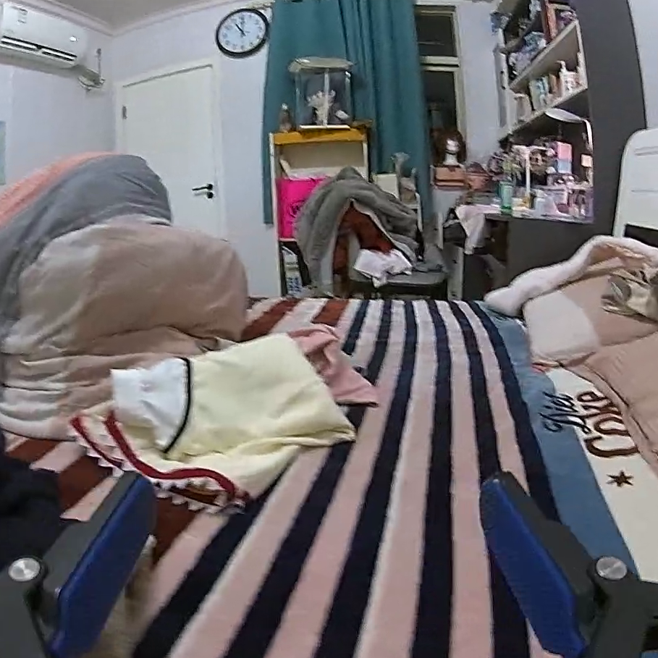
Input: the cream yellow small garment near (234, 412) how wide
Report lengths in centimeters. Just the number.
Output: 29.0
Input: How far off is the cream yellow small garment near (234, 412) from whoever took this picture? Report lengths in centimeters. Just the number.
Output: 59.9
